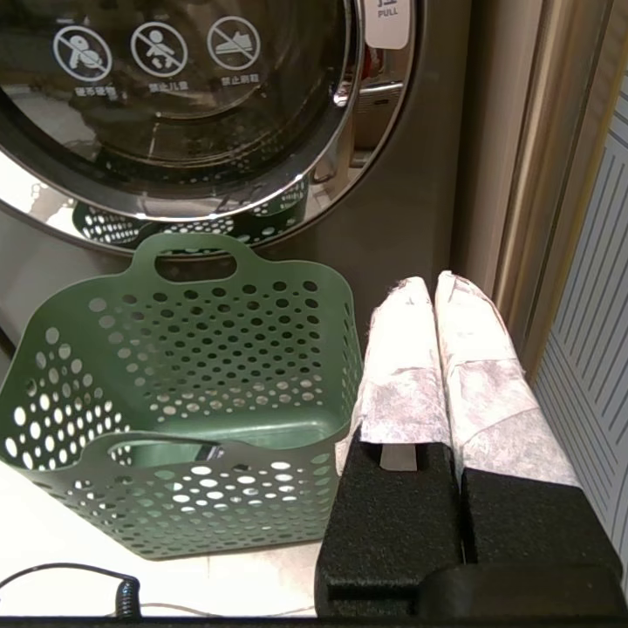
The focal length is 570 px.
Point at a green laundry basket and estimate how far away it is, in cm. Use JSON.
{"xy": [174, 365], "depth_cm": 80.5}
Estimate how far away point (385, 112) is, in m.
0.656
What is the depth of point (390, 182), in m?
0.734
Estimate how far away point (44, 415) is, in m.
0.644
